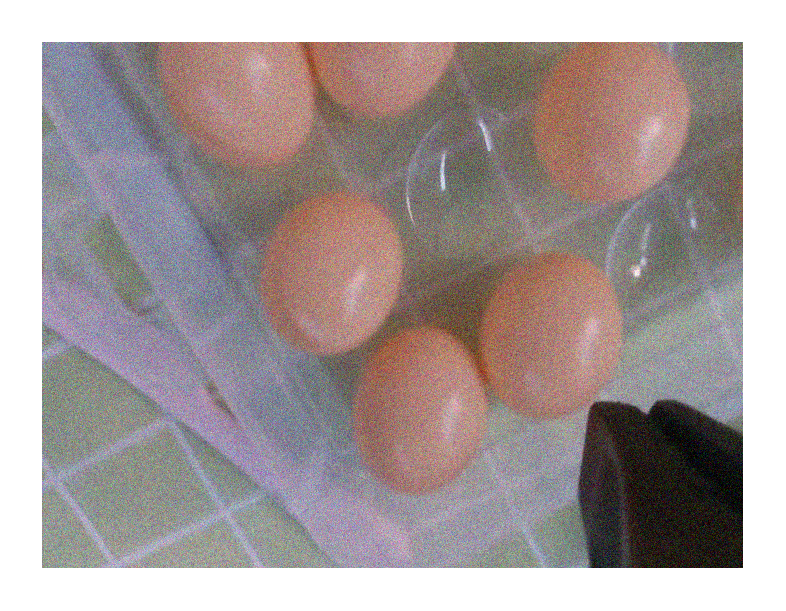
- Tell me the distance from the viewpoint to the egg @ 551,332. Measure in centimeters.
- 18.5 cm
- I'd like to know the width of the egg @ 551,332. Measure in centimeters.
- 4.0 cm
